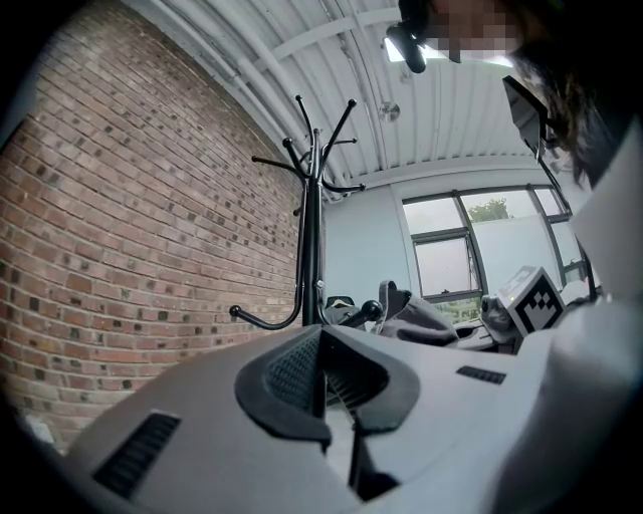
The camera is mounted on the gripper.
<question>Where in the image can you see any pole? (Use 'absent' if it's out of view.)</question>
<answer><309, 252></answer>
